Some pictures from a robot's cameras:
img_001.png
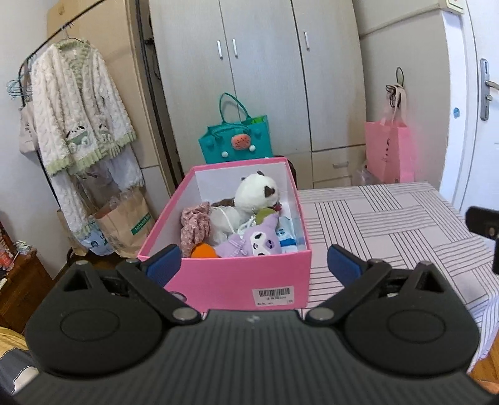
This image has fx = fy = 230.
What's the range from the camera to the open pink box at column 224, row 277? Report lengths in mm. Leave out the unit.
250
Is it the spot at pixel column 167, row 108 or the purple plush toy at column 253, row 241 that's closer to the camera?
purple plush toy at column 253, row 241
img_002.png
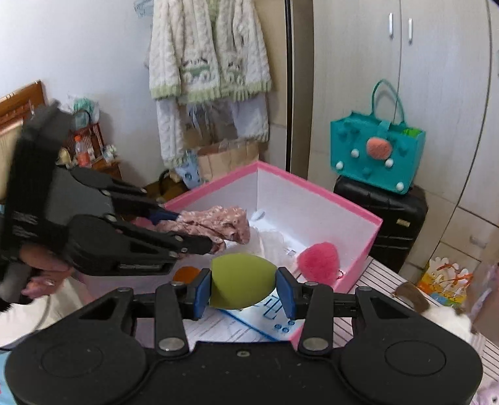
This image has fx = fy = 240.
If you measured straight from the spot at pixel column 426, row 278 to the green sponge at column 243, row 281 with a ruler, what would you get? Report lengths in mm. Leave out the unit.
1073
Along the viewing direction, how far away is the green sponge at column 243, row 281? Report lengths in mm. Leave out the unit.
134
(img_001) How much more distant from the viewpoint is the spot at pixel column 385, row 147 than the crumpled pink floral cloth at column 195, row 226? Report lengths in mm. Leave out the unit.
544
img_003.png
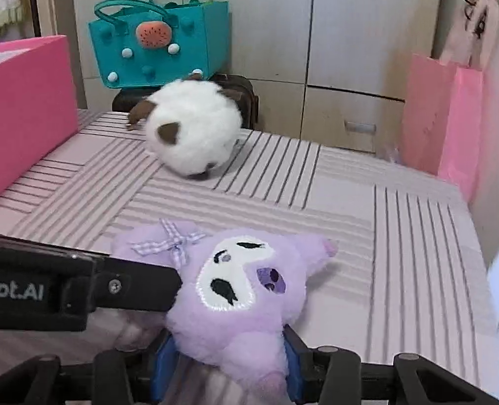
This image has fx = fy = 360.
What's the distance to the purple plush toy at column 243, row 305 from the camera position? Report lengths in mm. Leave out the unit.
132
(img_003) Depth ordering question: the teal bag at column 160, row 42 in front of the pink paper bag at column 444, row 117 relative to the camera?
no
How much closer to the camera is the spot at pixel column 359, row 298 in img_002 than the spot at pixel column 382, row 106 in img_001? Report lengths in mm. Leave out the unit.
899
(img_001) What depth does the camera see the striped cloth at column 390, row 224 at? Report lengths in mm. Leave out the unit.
402
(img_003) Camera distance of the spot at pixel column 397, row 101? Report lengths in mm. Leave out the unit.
1013
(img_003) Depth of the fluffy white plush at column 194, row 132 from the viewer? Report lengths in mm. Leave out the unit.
274
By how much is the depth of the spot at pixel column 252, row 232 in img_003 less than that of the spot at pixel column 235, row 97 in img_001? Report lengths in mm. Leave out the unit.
912
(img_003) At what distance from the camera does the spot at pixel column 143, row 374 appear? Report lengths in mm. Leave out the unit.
89
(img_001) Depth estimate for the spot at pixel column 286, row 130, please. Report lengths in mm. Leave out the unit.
1173
